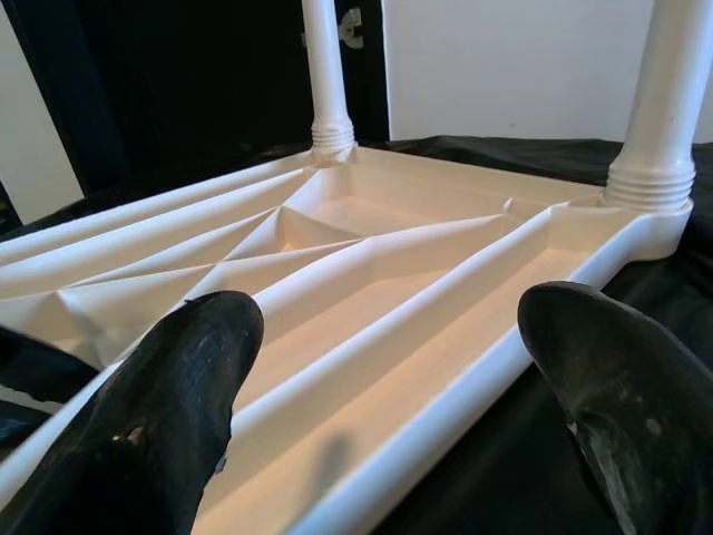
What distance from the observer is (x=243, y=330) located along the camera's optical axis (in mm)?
91

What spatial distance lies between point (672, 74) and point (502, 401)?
0.253 m

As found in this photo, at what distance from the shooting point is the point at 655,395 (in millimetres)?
64

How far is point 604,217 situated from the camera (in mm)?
320

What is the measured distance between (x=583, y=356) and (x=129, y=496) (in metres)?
0.075

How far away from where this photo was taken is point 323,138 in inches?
21.91

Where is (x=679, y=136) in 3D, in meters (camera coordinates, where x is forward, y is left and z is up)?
(0.311, -0.225, 0.087)

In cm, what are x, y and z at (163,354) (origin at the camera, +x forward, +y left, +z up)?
(6.9, 3.0, -1.5)

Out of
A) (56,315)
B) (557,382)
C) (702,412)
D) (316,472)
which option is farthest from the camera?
(56,315)

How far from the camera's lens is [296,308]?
27.7 cm

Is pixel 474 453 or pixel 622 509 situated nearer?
pixel 622 509

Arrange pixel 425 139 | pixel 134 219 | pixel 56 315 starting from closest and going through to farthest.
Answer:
pixel 56 315, pixel 134 219, pixel 425 139

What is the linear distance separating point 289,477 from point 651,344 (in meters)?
0.150

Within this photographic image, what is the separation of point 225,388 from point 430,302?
18.0cm

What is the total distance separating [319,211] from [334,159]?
9.8 cm

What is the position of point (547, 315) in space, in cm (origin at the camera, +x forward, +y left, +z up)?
(9.3, -3.9, -1.1)

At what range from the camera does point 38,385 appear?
0.695 feet

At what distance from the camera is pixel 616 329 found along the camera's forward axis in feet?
0.247

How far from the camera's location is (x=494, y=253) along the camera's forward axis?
283 mm

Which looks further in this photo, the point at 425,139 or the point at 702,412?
the point at 425,139

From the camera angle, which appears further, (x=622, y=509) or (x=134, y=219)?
(x=134, y=219)

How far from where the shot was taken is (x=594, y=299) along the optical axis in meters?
0.083

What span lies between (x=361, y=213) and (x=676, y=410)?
41.3 cm
